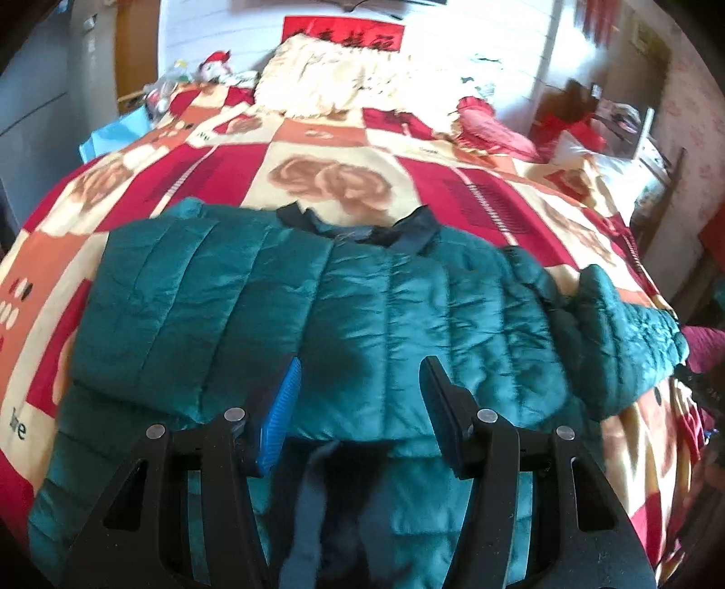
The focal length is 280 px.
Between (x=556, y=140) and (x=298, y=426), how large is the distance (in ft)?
4.23

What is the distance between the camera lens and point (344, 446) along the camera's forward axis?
13.6cm

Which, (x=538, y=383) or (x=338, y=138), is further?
(x=338, y=138)

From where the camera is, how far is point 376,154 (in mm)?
495

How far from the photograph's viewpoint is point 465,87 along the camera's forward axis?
0.85 meters

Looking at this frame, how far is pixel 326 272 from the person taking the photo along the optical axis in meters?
0.19

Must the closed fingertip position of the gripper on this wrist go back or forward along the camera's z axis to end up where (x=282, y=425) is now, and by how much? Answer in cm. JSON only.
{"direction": "back", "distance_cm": 4.4}

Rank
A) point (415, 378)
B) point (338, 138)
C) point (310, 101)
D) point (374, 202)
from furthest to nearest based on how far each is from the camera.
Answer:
1. point (310, 101)
2. point (338, 138)
3. point (374, 202)
4. point (415, 378)

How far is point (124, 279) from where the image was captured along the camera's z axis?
164 mm

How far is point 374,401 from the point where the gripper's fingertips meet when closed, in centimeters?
2.4

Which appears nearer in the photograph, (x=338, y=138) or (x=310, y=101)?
(x=338, y=138)

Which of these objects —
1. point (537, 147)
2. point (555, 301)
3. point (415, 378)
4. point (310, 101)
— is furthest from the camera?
point (537, 147)

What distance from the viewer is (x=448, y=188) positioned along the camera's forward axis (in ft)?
1.47

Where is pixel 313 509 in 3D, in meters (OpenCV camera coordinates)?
(-0.023, 0.110, 0.112)

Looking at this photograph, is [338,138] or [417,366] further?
[338,138]

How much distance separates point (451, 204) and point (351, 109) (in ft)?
2.11

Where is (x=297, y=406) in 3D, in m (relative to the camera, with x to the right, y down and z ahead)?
(-0.032, 0.057, 0.134)

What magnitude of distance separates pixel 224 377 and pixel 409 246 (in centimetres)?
19.3

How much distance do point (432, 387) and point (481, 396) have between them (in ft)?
0.28

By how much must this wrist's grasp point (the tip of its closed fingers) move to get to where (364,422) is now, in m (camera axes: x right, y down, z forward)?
(0.003, 0.030, 0.003)

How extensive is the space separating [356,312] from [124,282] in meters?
0.18

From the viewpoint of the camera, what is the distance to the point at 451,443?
72 mm

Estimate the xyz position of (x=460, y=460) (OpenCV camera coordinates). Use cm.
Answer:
(2.8, 4.5, 6.3)

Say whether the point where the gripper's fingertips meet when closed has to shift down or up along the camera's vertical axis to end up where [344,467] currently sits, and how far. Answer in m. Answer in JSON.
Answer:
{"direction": "down", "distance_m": 0.057}

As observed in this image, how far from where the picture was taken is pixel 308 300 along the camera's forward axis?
6.97 inches

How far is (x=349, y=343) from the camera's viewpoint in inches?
6.34

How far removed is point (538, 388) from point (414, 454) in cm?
10.0
